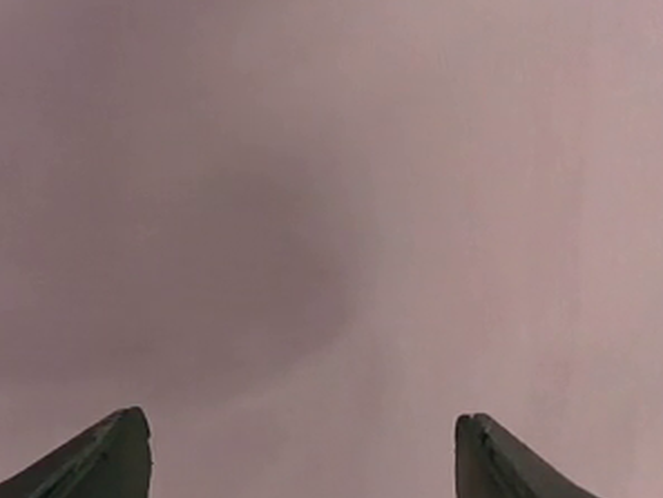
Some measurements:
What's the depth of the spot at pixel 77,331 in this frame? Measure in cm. It's about 16.8 centimeters away.
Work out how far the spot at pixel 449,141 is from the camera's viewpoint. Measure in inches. Depth: 6.9 inches.
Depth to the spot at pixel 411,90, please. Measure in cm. It's roughly 17.0 centimeters from the lens.
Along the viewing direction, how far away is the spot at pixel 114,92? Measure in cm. It's about 15.6 centimeters away.
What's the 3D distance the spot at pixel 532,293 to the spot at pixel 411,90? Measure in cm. My estimate is 5.4 centimeters.
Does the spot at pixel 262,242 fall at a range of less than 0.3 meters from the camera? yep
